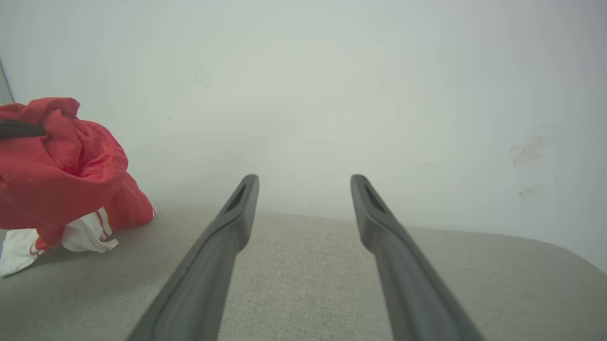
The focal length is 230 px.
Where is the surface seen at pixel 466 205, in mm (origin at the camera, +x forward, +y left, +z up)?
(518, -375, -87)

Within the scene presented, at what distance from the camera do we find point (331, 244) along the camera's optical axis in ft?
1.145

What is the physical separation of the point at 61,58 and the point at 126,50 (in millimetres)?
240

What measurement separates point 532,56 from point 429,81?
18.4 cm

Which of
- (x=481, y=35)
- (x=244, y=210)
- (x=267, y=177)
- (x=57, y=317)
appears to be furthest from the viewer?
(x=267, y=177)

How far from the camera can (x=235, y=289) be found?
26.5 centimetres

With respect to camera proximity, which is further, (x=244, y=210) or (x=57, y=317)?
(x=57, y=317)

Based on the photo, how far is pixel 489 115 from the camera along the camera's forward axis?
0.452 m

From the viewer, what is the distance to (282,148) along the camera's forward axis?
1.859ft

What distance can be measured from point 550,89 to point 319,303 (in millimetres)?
567

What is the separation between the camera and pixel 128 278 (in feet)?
0.914

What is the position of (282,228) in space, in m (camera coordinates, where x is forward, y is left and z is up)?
(0.393, 0.033, -0.102)

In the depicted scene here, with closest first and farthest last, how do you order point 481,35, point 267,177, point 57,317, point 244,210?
1. point 244,210
2. point 57,317
3. point 481,35
4. point 267,177

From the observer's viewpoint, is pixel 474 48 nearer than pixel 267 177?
Yes

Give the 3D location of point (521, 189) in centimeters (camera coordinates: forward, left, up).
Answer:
(48.1, -47.5, -4.7)

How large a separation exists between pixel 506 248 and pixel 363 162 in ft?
0.965

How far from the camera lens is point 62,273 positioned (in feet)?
0.930

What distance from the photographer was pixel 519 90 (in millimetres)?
427

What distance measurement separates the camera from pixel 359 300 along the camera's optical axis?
25.2 cm

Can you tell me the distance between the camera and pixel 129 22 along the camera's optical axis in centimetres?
54.8

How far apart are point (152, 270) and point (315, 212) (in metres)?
0.385

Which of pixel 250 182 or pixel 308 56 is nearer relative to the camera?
pixel 250 182

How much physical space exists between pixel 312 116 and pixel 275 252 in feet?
1.041
